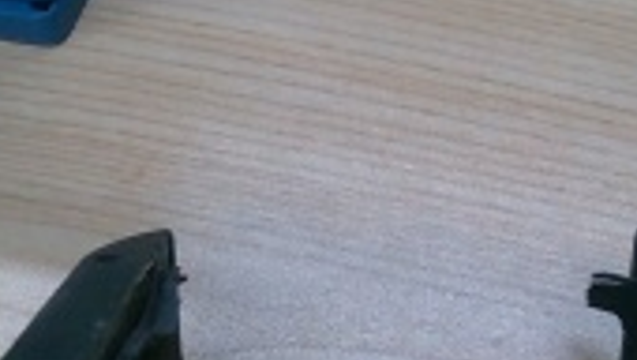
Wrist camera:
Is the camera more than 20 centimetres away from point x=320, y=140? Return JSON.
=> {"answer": false}
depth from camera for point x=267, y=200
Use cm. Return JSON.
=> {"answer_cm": 12.0}
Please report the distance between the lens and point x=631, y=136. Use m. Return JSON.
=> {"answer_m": 0.126}
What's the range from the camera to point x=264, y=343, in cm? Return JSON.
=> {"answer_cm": 10.8}
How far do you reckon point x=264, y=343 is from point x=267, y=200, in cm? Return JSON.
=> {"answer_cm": 2.3}
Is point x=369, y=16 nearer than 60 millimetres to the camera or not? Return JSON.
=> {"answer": false}
